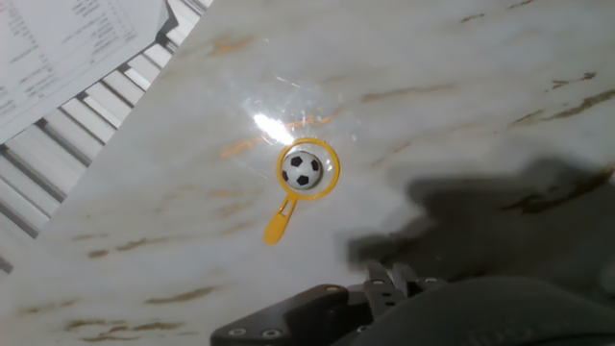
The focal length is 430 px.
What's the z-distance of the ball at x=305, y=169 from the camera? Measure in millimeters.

About 382 mm.

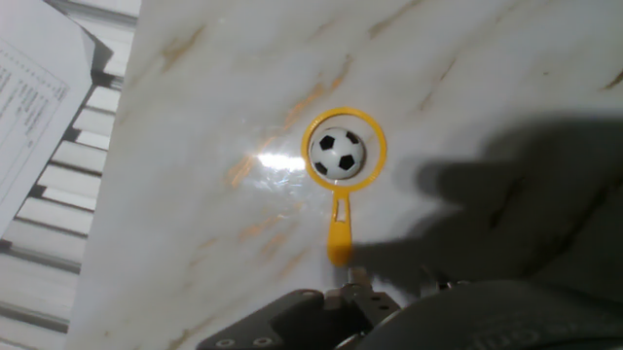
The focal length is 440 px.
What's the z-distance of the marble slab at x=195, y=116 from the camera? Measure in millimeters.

About 319 mm.

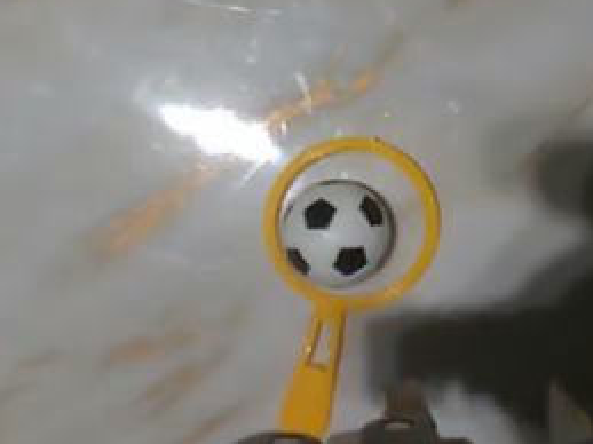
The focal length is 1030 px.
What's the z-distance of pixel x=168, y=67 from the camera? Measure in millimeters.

About 358 mm.

